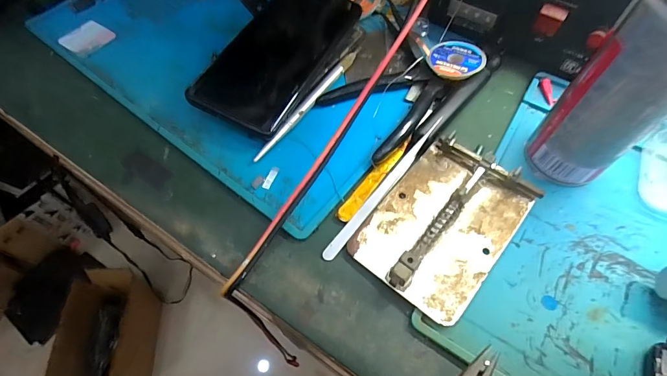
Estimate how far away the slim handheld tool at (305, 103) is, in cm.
29.1
